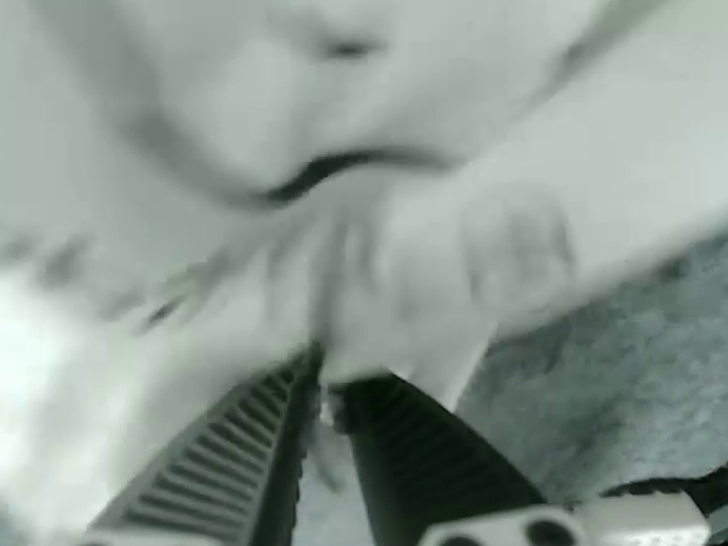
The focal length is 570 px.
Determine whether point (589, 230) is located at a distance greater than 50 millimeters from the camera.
yes
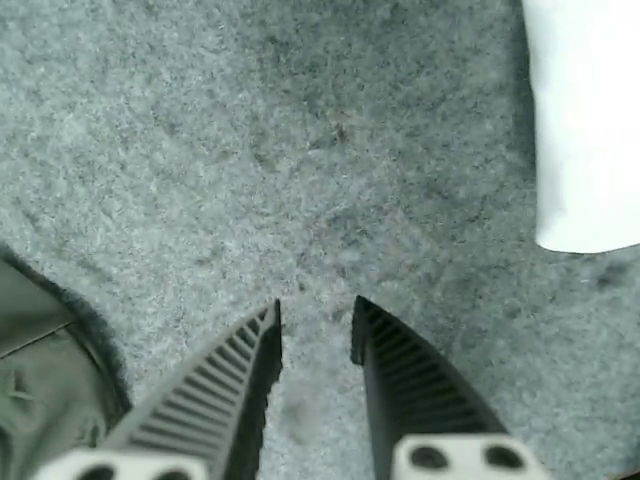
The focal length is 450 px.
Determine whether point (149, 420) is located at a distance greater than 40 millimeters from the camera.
yes
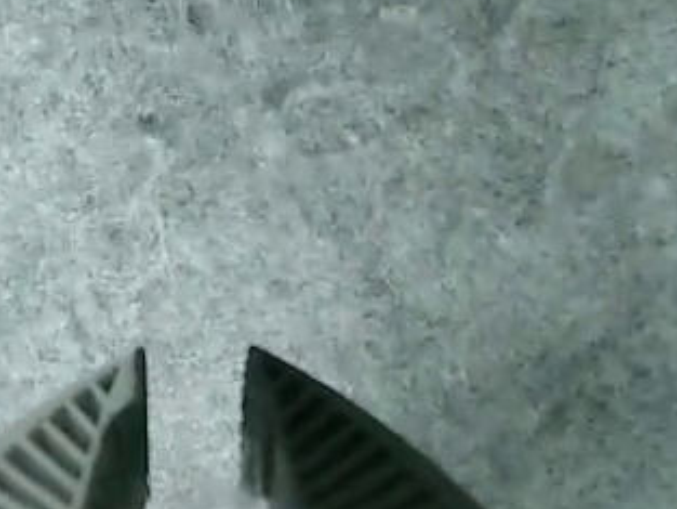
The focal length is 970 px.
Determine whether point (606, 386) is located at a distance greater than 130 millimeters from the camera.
yes
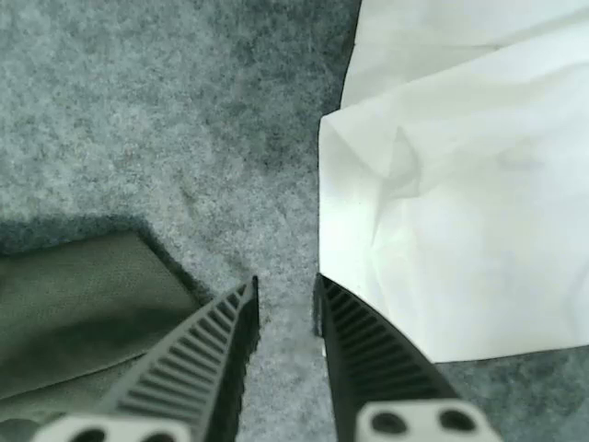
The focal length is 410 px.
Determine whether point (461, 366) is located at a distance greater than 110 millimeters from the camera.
yes
